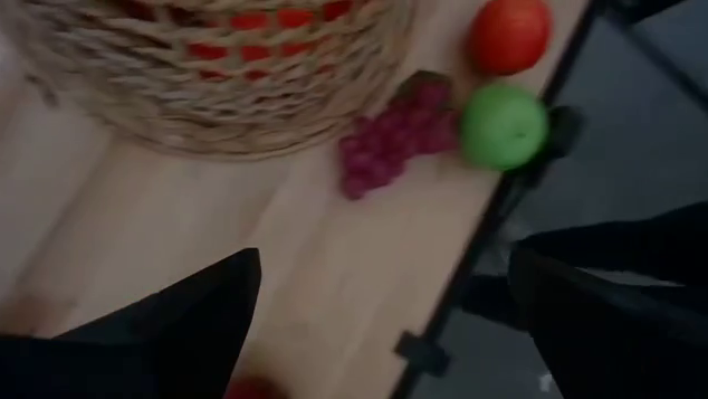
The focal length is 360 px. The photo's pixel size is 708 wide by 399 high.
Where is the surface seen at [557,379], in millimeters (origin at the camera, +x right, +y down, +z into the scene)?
(49, 43, 84)

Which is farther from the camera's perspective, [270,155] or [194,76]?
[270,155]

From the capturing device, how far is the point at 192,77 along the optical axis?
229 mm

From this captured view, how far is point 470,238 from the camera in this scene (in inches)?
15.44

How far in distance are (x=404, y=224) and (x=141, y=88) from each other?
0.842ft

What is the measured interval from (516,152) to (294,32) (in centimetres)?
23.1

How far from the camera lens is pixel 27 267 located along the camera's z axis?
0.287 m

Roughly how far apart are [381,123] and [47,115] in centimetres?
27.4

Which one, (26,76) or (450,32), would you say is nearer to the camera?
(26,76)

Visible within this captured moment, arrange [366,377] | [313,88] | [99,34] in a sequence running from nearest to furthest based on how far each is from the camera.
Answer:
[99,34]
[313,88]
[366,377]

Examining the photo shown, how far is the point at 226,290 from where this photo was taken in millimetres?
81

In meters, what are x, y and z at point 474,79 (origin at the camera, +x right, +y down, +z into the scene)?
(0.130, -0.130, 0.391)

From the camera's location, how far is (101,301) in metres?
0.299

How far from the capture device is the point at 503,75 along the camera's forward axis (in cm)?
37.0

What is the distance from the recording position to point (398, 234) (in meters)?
0.373

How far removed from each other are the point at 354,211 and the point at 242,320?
0.270m

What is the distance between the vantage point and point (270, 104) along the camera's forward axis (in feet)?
0.893
